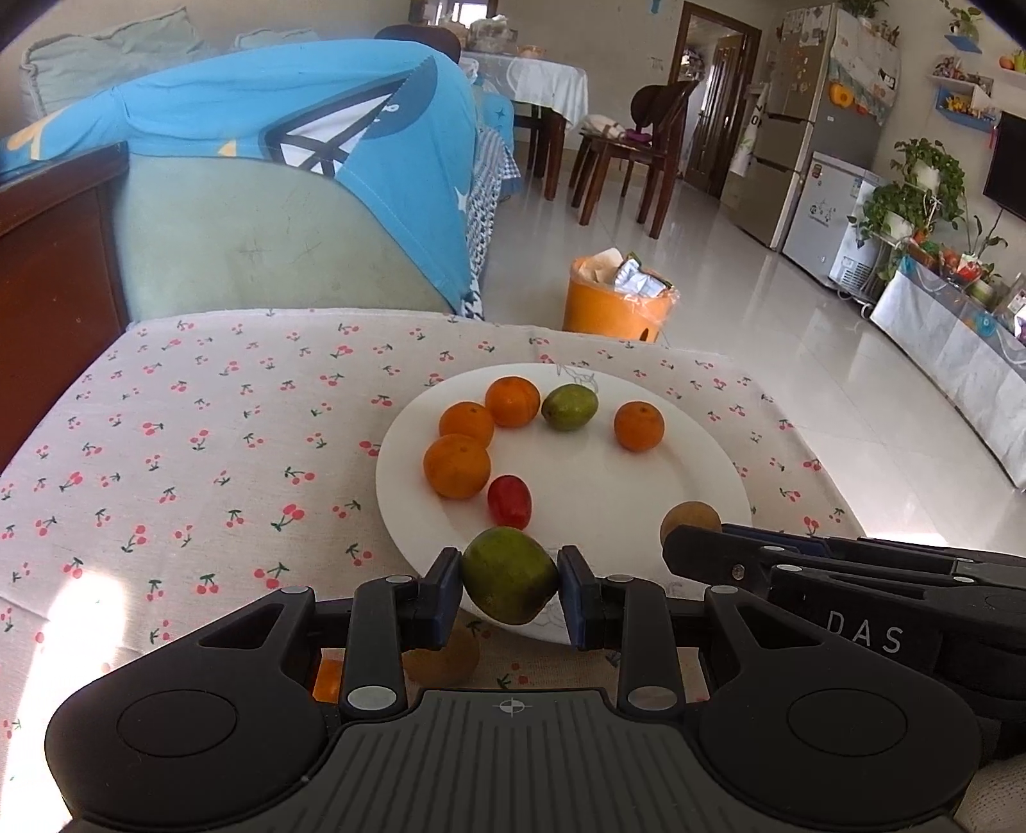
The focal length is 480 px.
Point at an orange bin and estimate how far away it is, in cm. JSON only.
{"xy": [596, 311], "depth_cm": 77.4}
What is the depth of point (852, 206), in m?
1.80
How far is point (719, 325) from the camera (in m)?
1.38
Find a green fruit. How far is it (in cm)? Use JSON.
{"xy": [511, 577], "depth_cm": 13.4}
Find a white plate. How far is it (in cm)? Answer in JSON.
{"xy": [603, 498], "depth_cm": 25.7}
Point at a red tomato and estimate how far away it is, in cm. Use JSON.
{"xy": [507, 493], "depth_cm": 22.7}
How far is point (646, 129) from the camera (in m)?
2.80
